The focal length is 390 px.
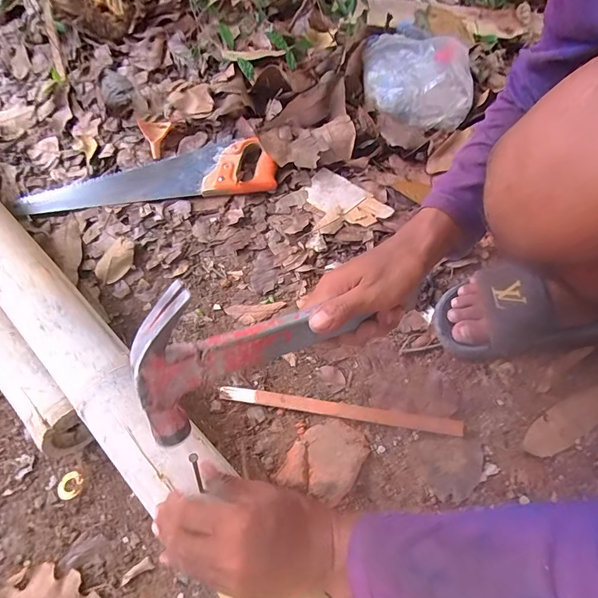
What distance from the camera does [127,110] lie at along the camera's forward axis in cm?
73.2

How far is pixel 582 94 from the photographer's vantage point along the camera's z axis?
201mm

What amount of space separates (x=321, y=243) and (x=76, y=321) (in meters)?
0.35

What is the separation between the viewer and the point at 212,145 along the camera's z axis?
2.274ft

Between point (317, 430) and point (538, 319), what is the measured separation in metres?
0.31

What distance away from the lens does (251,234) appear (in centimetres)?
63.7

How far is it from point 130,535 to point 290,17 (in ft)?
3.09

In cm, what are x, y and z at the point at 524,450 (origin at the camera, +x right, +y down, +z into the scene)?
(27.1, 18.2, 47.3)

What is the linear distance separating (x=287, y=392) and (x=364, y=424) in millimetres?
109

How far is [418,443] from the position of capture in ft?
1.59

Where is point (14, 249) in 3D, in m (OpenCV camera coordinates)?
(-0.360, -0.062, 0.499)

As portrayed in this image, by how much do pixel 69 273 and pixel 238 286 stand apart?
0.27 meters

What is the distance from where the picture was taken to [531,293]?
1.627 feet

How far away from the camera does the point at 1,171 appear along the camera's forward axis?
72.5 centimetres

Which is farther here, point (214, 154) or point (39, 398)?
point (214, 154)

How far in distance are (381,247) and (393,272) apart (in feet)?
0.11

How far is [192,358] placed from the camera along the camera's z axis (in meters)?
0.29

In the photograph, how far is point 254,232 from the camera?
2.097 feet

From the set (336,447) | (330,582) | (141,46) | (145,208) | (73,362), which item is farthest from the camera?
(141,46)

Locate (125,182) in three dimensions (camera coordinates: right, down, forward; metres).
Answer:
(-0.302, -0.202, 0.685)

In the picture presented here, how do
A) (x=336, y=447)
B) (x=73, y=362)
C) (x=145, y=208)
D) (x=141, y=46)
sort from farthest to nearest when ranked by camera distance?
1. (x=141, y=46)
2. (x=145, y=208)
3. (x=336, y=447)
4. (x=73, y=362)

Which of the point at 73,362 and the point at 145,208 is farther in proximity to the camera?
the point at 145,208

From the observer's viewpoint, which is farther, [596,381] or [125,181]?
[125,181]
